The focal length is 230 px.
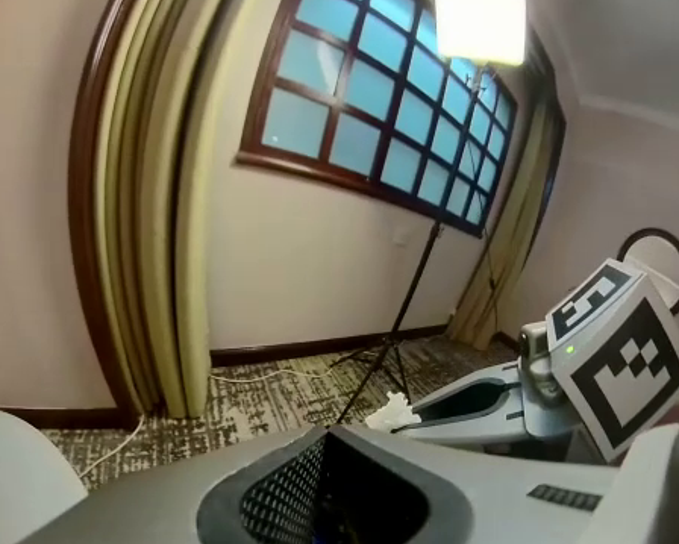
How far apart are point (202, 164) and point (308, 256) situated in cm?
61.8

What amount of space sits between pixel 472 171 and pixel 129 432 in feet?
7.540

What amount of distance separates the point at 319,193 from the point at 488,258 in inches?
64.65

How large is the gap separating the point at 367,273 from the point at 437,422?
112.7cm

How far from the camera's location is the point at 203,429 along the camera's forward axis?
64.8 cm

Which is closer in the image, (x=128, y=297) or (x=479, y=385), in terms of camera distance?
(x=479, y=385)

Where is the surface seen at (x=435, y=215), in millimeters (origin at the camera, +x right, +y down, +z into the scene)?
(583, -352, 1355)

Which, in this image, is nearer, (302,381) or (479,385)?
(479,385)

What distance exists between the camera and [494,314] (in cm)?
187.7

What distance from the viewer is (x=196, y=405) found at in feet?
2.184

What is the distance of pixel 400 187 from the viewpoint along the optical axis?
1.184 meters

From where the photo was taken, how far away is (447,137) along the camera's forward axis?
48.26 inches

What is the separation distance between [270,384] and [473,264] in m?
1.845

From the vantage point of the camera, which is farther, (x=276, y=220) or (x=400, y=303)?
(x=400, y=303)

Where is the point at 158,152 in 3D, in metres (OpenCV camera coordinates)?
(-0.393, -0.284, 0.408)

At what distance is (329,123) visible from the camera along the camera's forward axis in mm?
876

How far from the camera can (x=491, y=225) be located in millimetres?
1803

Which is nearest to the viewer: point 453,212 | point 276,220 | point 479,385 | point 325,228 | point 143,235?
point 479,385

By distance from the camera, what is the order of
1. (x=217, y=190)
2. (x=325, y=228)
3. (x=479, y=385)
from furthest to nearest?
(x=325, y=228)
(x=217, y=190)
(x=479, y=385)

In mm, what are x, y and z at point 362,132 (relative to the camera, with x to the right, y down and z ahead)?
(107, -623, 965)

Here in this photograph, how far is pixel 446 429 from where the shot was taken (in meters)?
0.118

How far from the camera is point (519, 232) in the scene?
1712 millimetres

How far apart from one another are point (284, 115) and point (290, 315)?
869mm
